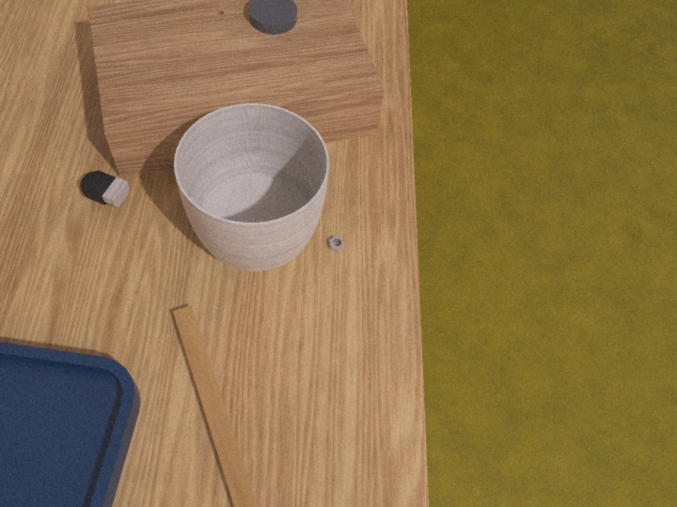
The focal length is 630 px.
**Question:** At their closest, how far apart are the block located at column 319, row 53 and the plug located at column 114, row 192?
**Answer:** 7 mm.

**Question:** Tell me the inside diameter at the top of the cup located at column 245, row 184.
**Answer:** 92 mm.

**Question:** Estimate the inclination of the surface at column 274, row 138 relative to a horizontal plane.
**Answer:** 86°.

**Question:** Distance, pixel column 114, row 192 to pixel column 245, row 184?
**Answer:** 91 mm.

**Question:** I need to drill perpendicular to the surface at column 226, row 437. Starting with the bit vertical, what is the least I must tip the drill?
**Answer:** 0°.

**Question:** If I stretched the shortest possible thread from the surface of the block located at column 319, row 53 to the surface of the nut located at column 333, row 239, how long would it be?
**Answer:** 87 mm.

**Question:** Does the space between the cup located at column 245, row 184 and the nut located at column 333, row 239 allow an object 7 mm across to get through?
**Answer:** Yes.

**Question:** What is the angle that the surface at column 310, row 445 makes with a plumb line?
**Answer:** 90°.

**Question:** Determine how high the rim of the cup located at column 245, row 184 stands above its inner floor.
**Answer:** 67 mm.

